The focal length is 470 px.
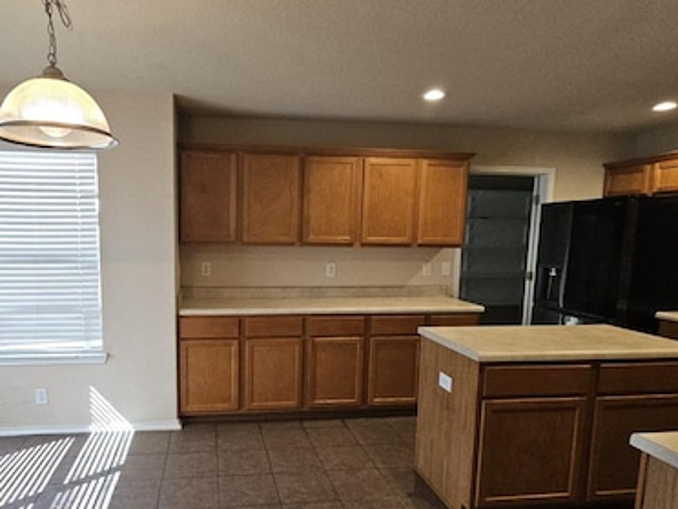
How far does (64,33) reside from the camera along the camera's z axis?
89.0 inches

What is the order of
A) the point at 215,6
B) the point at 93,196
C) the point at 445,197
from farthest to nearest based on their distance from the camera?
the point at 445,197 > the point at 93,196 > the point at 215,6

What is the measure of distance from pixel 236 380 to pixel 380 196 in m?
1.98

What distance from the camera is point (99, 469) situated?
8.91 ft

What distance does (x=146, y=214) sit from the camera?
330cm

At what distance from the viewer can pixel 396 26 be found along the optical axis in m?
2.41

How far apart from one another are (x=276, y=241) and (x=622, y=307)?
2.85 m

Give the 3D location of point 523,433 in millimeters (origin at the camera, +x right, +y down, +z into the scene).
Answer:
(901, 918, 2500)

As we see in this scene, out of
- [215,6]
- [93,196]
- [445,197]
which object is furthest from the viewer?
[445,197]

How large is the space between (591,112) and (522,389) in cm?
272

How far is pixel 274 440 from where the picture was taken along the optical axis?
11.1 ft

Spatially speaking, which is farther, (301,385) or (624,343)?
(301,385)

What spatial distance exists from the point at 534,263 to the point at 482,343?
2751mm

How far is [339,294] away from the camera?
4.46 metres

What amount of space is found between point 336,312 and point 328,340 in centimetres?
23

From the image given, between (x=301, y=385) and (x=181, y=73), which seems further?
(x=301, y=385)

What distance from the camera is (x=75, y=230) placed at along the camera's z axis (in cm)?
317

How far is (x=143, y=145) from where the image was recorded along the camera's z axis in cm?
328

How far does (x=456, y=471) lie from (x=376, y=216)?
2.25 m

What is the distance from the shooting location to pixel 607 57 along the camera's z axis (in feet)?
9.68

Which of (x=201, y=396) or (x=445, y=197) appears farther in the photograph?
(x=445, y=197)

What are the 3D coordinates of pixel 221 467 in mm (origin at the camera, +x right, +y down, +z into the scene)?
(-785, 1401, 2884)

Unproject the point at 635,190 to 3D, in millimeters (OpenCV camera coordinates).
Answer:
(2553, -532, 4737)
